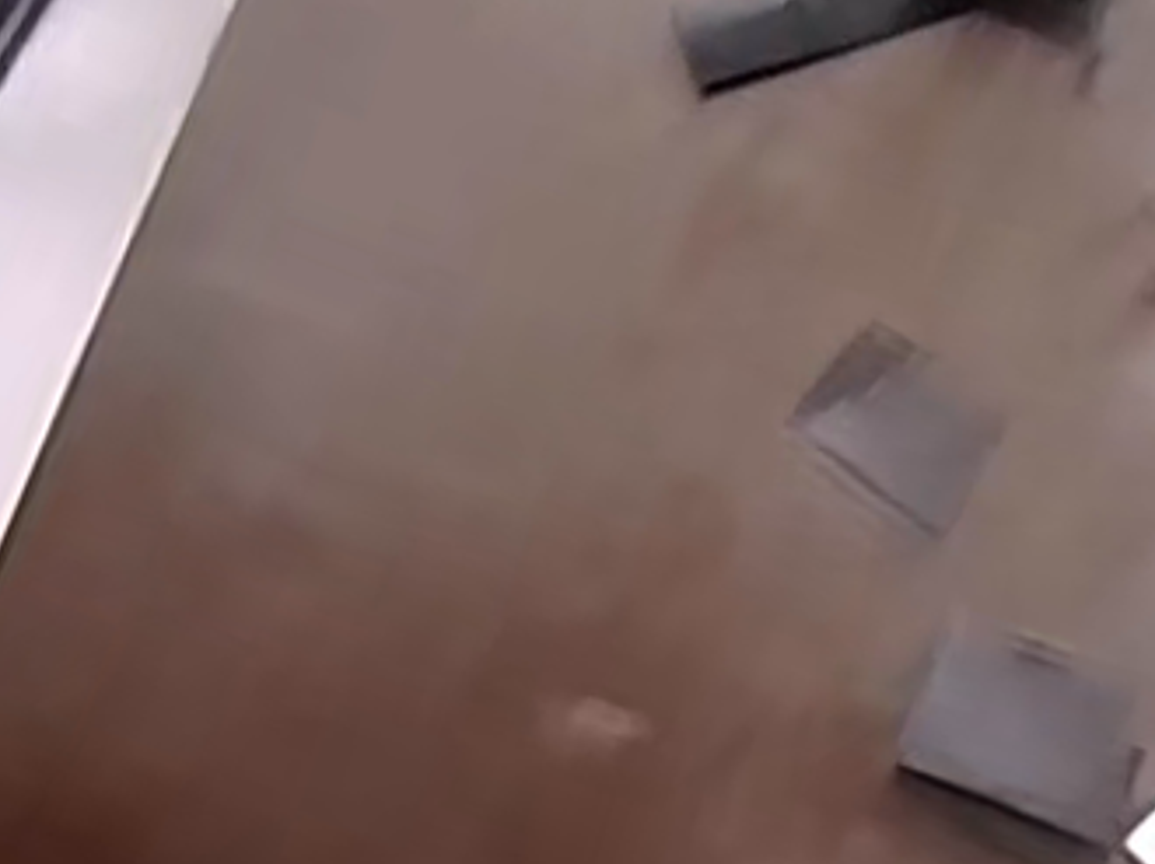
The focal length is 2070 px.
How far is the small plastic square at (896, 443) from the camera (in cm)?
55.5
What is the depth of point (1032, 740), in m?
0.51
